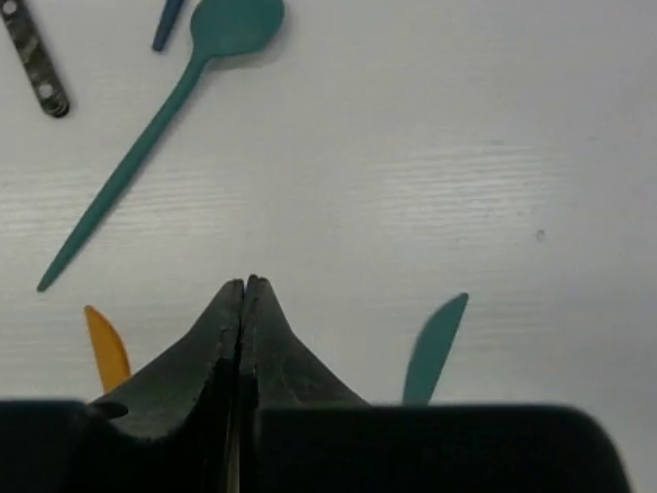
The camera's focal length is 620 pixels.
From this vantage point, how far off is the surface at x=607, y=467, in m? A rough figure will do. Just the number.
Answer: 0.03
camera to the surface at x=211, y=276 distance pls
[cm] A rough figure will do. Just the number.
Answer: 28
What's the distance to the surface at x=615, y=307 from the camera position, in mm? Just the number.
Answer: 282
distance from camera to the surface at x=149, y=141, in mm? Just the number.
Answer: 279
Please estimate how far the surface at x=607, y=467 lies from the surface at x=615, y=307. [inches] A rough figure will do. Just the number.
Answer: 11
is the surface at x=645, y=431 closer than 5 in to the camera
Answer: Nope
